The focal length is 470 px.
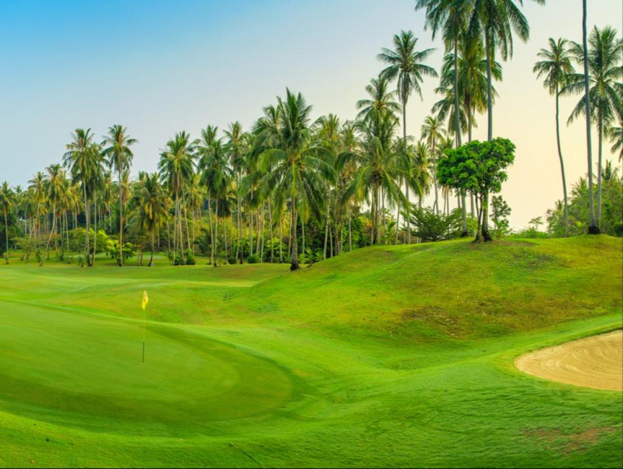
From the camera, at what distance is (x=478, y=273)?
92.7ft

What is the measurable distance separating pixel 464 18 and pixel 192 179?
152 feet

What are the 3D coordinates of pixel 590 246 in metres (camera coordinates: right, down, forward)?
(18.69, 0.81, 31.72)

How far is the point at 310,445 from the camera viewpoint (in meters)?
8.03

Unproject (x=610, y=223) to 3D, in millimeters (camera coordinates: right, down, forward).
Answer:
(33038, -1184, 52281)

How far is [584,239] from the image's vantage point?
109ft

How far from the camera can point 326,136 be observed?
201ft

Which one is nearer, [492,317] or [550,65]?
[492,317]

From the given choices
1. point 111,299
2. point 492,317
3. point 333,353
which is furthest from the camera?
point 111,299

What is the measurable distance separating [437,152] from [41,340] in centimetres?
7270

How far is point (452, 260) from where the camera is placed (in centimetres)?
3092

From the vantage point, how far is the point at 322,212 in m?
50.4

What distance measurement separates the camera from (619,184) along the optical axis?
64.9 meters

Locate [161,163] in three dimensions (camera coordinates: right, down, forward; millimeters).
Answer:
(-22893, -10875, 72375)

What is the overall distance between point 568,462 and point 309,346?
529 inches

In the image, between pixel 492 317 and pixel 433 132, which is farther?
pixel 433 132

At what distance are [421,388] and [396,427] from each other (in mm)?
2528

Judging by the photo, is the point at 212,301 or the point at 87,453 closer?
the point at 87,453

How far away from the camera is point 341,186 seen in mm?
58656

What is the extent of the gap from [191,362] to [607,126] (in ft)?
148

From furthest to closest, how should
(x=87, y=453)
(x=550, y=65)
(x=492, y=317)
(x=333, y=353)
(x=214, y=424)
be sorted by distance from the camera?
(x=550, y=65) > (x=492, y=317) > (x=333, y=353) > (x=214, y=424) > (x=87, y=453)

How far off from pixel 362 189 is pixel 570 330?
2437cm

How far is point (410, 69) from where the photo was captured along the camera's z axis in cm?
5050
